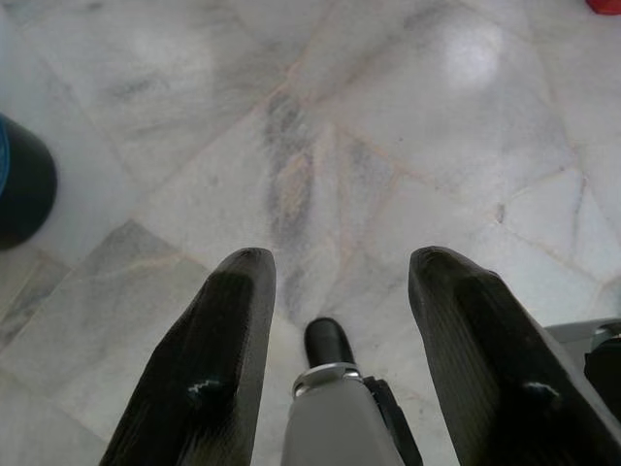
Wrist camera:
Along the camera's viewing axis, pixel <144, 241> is 25.5 inches out.
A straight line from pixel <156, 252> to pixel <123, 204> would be 3.9 inches long.
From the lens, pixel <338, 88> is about 26.2 inches away.
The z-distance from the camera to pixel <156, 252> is 25.5 inches.
